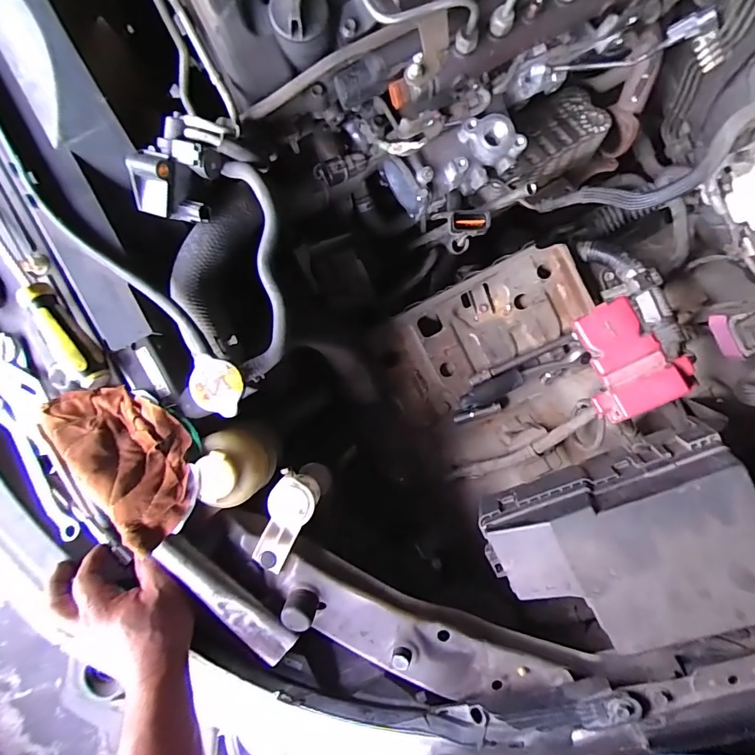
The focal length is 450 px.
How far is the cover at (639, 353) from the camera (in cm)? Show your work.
Endpoints: (605, 302), (651, 410)
True size ≈ 10.5 cm
Apparent size = sqrt((651 - 605)^2 + (410 - 302)^2) = 117 px
Distance = focal length * true size / apparent size = 450 * 10.5 / 117 = 40.4 cm
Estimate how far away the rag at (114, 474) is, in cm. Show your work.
Endpoints: (69, 392), (177, 532)
True size ≈ 15.7 cm
Apparent size = sqrt((177 - 69)^2 + (532 - 392)^2) = 177 px
Distance = focal length * true size / apparent size = 450 * 15.7 / 177 = 39.9 cm
